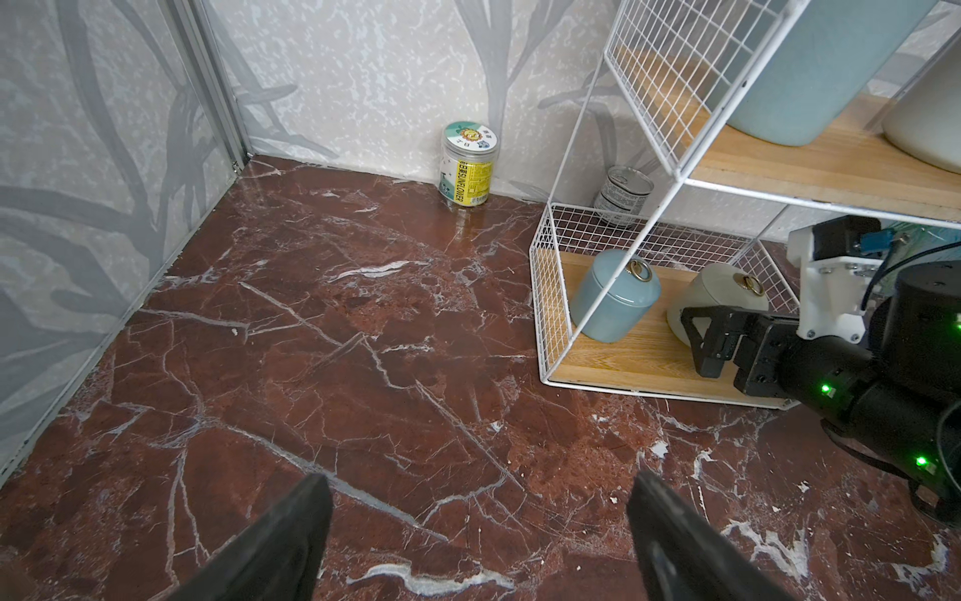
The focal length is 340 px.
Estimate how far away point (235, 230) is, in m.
0.42
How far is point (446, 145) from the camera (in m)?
0.47
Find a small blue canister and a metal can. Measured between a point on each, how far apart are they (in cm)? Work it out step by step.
Small blue canister: at (632, 295), depth: about 34.3 cm
Metal can: at (468, 151), depth: about 46.0 cm
Offset across the image: about 25.1 cm
Depth offset = 46.0 - 34.3 = 11.7 cm
Total distance = sqrt(offset across the image^2 + depth offset^2) = sqrt(25.1^2 + 11.7^2) = 27.7 cm
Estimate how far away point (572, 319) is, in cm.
40.8
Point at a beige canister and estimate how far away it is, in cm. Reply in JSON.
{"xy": [722, 284], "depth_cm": 37.1}
